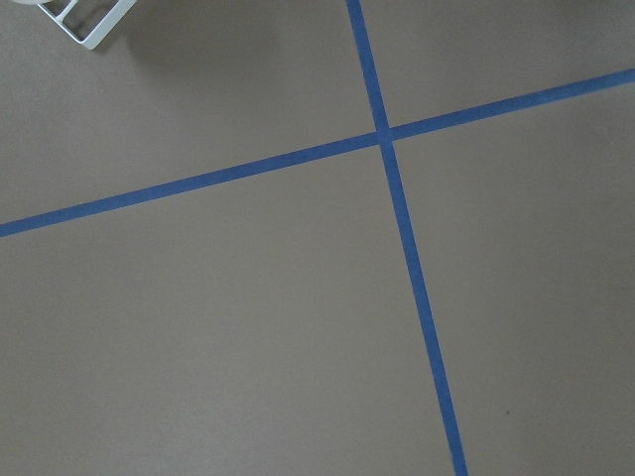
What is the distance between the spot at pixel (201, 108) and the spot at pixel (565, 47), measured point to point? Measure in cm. 27.5cm
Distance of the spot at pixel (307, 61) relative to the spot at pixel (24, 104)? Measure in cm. 22.7cm
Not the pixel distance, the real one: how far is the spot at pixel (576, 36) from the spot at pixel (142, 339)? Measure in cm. 40.4cm
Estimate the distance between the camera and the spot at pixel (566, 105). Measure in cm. 34.1cm
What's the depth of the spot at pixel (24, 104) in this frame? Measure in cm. 36.4cm
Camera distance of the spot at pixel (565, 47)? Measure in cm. 33.9cm
